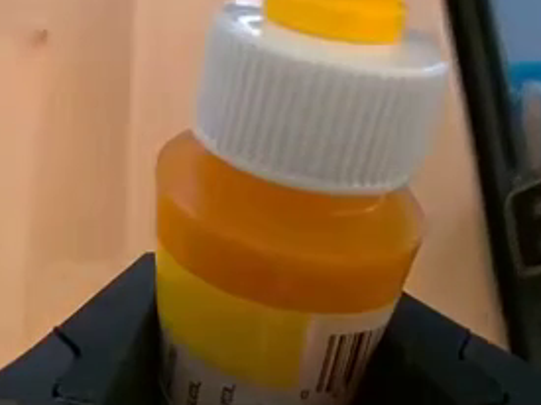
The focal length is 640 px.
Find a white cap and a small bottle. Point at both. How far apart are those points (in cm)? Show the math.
White cap: pixel (315, 107), depth ≈ 6.4 cm
Small bottle: pixel (288, 215), depth ≈ 6.9 cm
Gap in the image plane ≈ 1.1 cm
Depth gap = 6.9 - 6.4 = 0.5 cm
Straight-line distance = √(gap in the image plane² + depth gap²) = √(1.1² + 0.5²) = 1.2 cm
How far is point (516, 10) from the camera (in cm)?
139.9
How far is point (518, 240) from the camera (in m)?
0.314
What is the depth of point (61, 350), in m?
0.070
